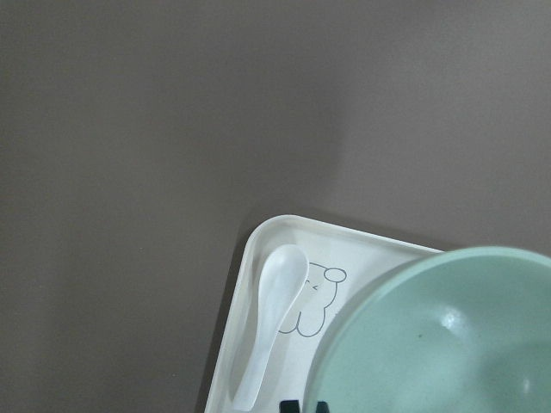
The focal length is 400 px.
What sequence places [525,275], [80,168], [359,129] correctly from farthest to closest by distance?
[359,129] > [80,168] > [525,275]

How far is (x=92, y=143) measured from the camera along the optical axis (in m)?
0.302

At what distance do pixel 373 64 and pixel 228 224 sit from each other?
17.5 centimetres

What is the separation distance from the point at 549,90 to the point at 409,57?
0.433 ft

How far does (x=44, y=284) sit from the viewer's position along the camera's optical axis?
307 millimetres

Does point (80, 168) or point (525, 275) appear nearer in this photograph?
point (525, 275)

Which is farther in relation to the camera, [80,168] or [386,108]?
[386,108]

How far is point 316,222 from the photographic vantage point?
32.0 centimetres

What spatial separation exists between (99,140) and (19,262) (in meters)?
0.111

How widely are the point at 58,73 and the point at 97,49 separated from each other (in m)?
0.034

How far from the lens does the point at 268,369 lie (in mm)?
335

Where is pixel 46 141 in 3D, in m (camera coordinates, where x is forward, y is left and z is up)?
(0.298, 0.171, 0.050)

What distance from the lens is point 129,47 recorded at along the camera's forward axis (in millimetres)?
299

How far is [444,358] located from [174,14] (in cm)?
29.1

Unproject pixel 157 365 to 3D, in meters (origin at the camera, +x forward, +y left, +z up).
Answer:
(0.325, 0.096, -0.127)

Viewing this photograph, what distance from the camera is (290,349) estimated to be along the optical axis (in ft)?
1.103

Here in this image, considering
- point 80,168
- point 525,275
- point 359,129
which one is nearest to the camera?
point 525,275

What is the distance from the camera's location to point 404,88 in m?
0.329

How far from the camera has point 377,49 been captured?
32.3 cm

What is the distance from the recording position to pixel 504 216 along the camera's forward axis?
0.352 m

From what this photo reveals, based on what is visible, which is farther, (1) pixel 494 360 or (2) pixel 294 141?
(2) pixel 294 141

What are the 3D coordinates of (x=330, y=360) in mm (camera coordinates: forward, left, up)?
(180, -24, -68)
